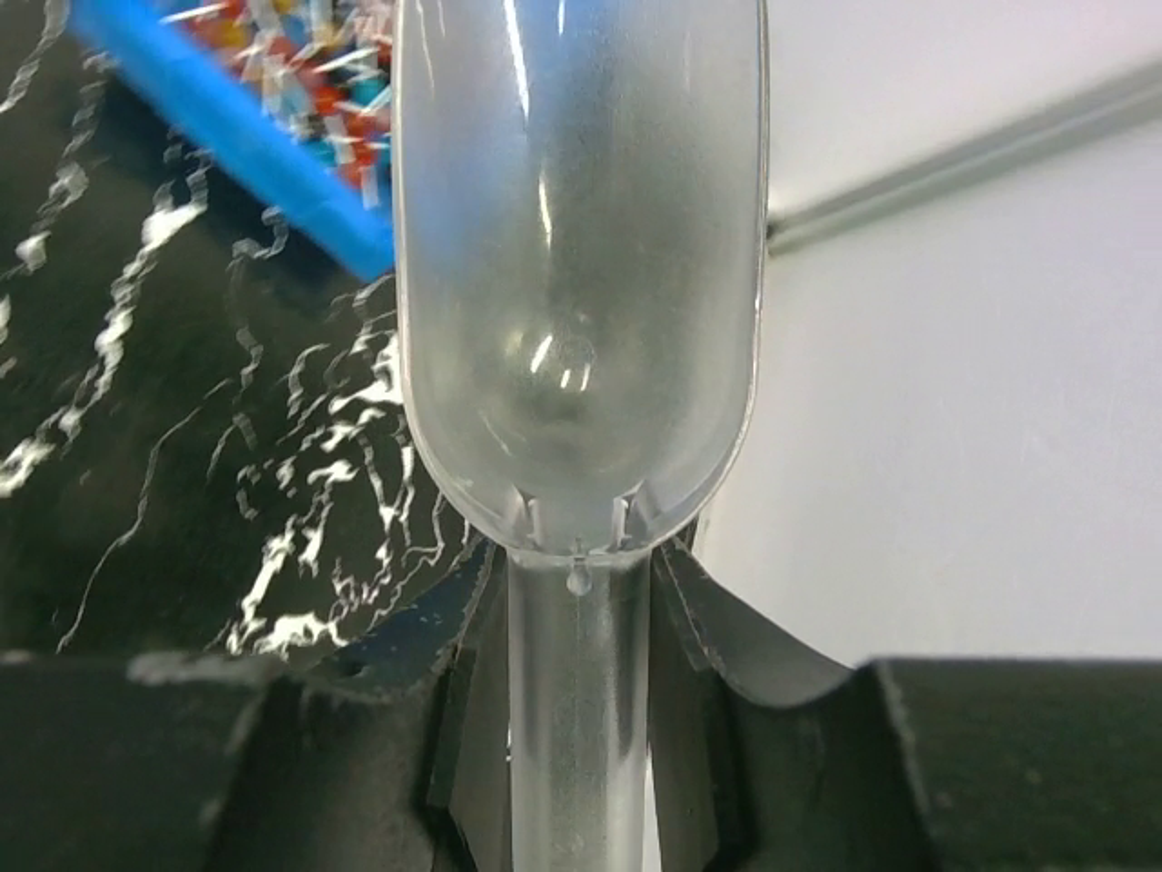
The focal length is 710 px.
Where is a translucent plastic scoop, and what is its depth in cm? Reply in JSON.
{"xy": [578, 149], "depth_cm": 10.8}
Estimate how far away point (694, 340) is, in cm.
11.6
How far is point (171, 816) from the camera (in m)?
0.03
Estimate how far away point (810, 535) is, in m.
0.51
